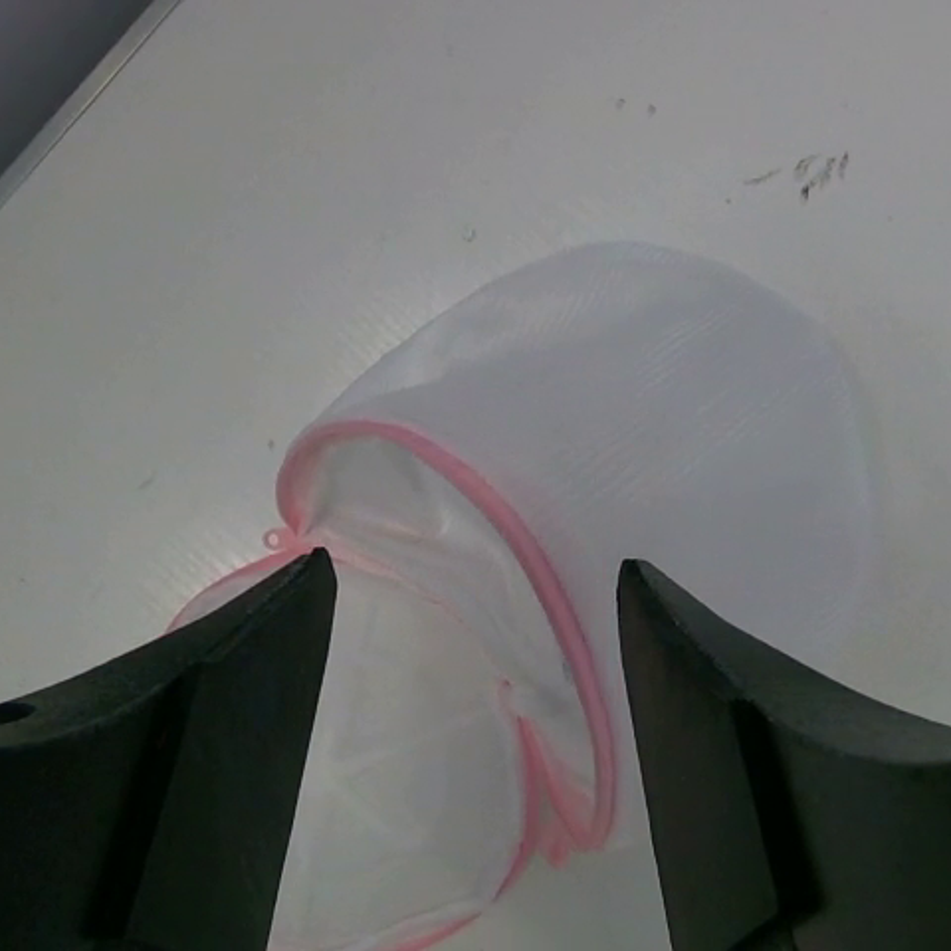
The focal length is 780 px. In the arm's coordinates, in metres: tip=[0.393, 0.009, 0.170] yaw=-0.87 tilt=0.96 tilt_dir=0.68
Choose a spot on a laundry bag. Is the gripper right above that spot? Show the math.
Laundry bag: pixel (623, 401)
Where the gripper would land: (481, 556)
Error right in the picture ≈ 0.055 m
Error up in the picture ≈ 0.062 m
Picture right, in the arm's axes = (cos(yaw), sin(yaw)) = (cos(-0.87), sin(-0.87)) = (0.645, -0.764)
Picture up, in the arm's axes = (-sin(yaw), cos(yaw)) = (0.764, 0.645)
Move = error right × picture right + error up × picture up = 0.055 × (0.645, -0.764) + 0.062 × (0.764, 0.645) = (0.083, -0.002) m
Target = tip + move = (0.393, 0.009) + (0.083, -0.002) = (0.476, 0.007) m
Length of the move = √(0.083² + (-0.002)²) = 0.083 m
Lined up (within 0.02 m)? 0.083 ≥ 0.02, so no
